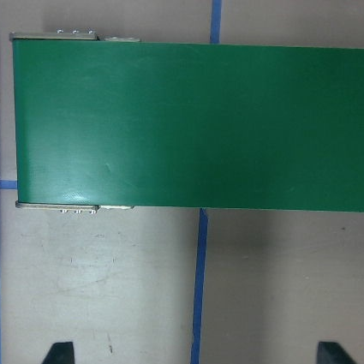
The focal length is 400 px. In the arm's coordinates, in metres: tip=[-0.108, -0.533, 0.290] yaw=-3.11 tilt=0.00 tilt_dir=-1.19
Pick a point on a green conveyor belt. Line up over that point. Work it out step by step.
Green conveyor belt: pixel (235, 128)
Where the gripper would land: (181, 228)
Gap right in the picture ≈ 0.050 m
Gap up in the picture ≈ 0.105 m
Picture right, in the arm's axes = (cos(yaw), sin(yaw)) = (cos(-3.11), sin(-3.11)) = (-1.000, -0.032)
Picture up, in the arm's axes = (-sin(yaw), cos(yaw)) = (0.032, -1.000)
Move = gap right × picture right + gap up × picture up = 0.050 × (-1.000, -0.032) + 0.105 × (0.032, -1.000) = (-0.047, -0.107) m
Goal = tip + move = (-0.108, -0.533) + (-0.047, -0.107) = (-0.155, -0.640) m
Distance to move = √((-0.047)² + (-0.107)²) = 0.117 m
Lined up before moving (within 0.02 m)? 0.117 ≥ 0.02, so no
